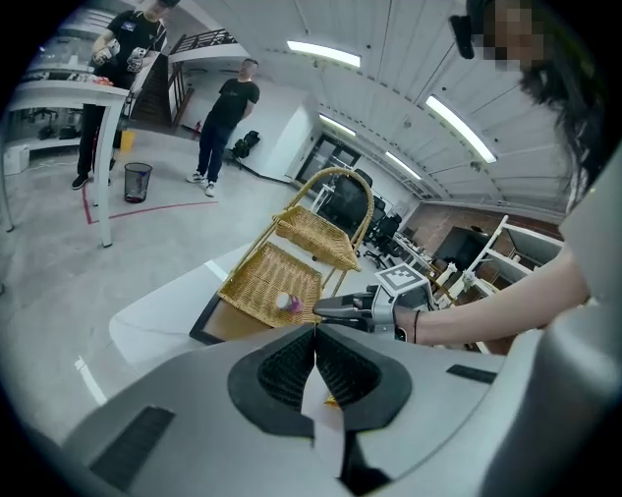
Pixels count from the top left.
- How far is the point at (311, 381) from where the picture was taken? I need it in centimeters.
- Its depth is about 23.5 cm.
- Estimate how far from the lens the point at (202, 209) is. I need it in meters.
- 1.253 m from the camera.
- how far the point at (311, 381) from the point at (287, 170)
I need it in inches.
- Straight line: 213.2 in.
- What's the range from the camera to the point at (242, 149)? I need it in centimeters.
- Around 322.4 cm.
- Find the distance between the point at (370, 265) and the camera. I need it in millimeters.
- 2767 mm from the camera.
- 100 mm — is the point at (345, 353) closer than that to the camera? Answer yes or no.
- Yes
